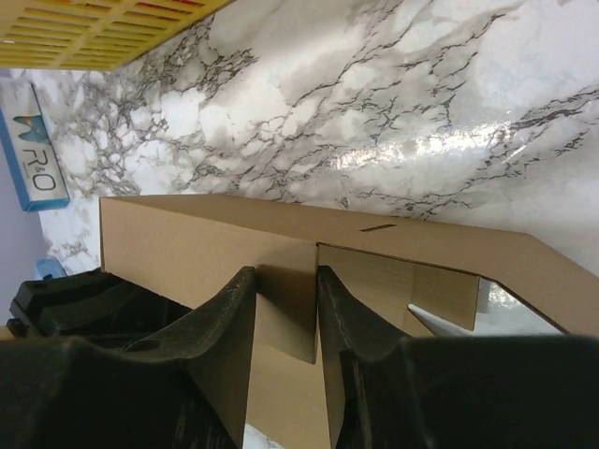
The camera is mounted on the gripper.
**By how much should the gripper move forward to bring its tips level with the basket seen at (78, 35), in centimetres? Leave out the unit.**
19

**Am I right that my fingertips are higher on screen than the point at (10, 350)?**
yes

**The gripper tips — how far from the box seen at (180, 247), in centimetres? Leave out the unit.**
6

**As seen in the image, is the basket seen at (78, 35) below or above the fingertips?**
above

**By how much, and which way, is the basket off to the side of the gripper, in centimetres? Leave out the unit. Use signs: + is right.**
-15

